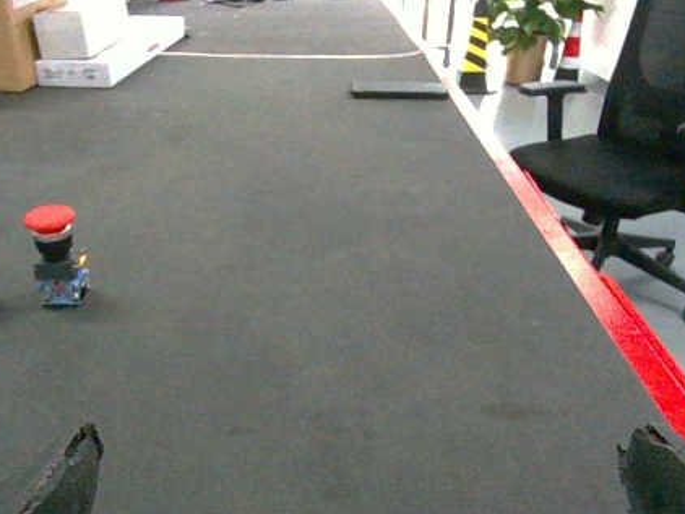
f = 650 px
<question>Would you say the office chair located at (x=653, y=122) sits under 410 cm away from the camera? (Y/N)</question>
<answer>Y</answer>
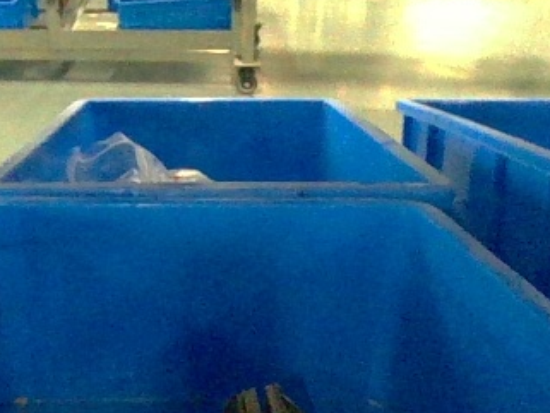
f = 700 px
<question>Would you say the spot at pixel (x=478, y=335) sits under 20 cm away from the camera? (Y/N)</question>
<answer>N</answer>
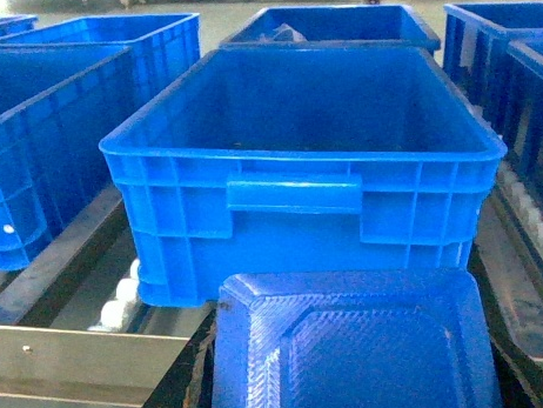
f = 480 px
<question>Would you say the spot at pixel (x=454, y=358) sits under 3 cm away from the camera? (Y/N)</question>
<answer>N</answer>
